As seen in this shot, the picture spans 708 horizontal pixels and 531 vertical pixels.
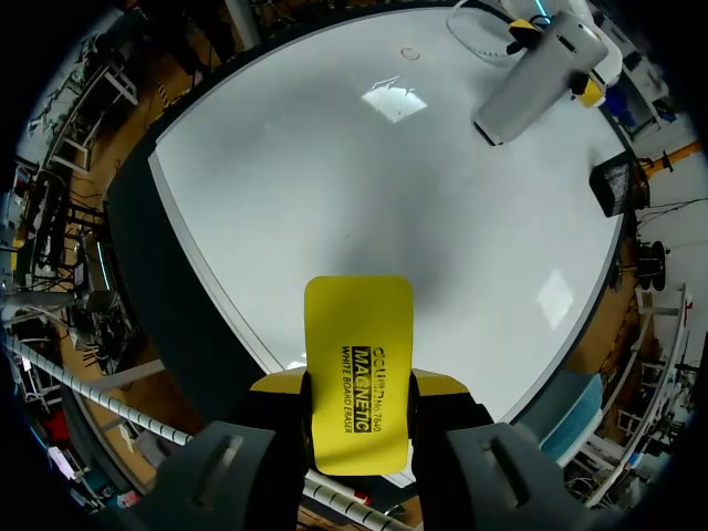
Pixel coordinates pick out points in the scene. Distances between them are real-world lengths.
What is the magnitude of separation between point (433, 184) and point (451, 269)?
8.1 cm

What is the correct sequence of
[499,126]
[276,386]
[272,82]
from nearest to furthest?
[276,386] → [499,126] → [272,82]

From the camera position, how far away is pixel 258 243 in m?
0.195

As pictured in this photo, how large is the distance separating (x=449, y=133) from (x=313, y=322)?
23.5 cm

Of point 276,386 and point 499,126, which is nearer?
point 276,386

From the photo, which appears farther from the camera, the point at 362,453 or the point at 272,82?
the point at 272,82

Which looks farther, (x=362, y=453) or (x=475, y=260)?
(x=475, y=260)

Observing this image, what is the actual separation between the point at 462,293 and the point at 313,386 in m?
0.157

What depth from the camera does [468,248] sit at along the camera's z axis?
197 millimetres

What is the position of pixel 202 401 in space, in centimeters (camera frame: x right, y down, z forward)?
(-17.2, 14.3, 18.3)

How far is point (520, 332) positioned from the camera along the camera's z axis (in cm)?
19.2

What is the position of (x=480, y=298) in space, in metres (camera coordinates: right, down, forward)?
(0.112, 0.025, 0.194)

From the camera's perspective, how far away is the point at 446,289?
194mm

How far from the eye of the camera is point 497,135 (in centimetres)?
19.6

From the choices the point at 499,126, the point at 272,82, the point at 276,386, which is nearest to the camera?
the point at 276,386

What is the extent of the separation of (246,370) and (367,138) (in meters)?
0.252

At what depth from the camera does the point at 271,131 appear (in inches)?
8.05

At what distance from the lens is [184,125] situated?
0.206 meters

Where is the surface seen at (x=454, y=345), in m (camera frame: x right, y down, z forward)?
(0.085, 0.067, 0.191)

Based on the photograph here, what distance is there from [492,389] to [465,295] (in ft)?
0.355

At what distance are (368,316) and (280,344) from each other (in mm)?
129

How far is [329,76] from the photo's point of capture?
0.211m

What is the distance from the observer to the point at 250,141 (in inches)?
8.01
